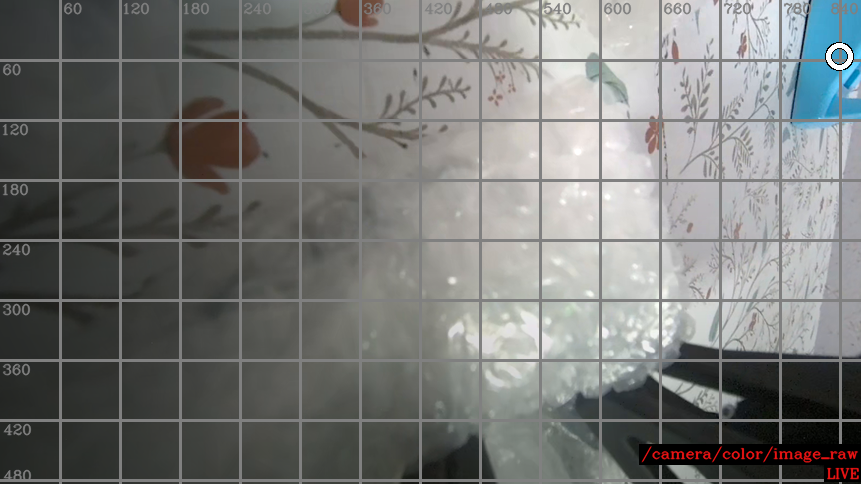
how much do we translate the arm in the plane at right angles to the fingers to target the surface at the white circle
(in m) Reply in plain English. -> The in-plane displacement between the gripper axis and the surface at the white circle amounts to 0.299m right and 0.059m up.
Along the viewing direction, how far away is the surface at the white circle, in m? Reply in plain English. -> The camera depth at the surface at the white circle is 0.288m.
